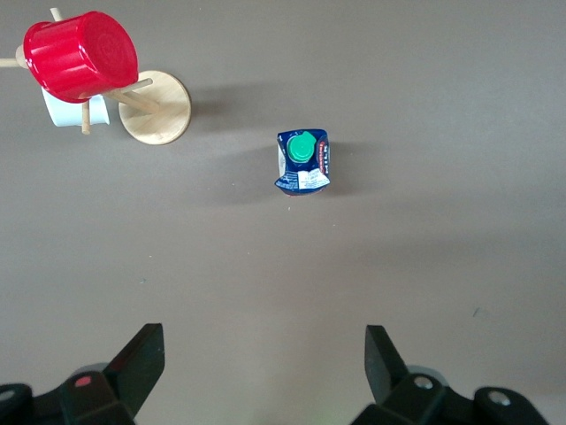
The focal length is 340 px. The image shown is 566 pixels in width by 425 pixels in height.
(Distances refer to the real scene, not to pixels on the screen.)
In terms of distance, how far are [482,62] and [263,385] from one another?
70.1 centimetres

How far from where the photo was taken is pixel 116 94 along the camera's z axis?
0.448m

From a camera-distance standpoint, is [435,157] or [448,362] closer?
[435,157]

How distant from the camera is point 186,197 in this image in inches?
24.28

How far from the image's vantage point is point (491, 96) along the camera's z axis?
1.877ft

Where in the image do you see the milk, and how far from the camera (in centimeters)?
(303, 162), 40.6 centimeters

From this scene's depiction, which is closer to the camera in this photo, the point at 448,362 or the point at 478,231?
the point at 478,231

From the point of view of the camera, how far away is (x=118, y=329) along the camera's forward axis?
2.163 ft

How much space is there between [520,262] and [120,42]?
69.6 centimetres

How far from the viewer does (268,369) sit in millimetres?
660

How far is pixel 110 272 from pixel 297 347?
1.248 feet

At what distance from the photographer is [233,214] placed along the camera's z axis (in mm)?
618

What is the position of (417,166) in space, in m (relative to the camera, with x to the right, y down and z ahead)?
(0.229, -0.087, 0.594)

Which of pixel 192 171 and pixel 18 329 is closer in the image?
pixel 192 171

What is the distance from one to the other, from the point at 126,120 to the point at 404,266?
55.4 cm

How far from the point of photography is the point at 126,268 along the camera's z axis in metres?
0.640

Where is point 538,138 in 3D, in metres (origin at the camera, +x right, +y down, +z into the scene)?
(0.431, -0.133, 0.579)

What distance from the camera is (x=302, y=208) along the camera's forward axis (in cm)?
61.2
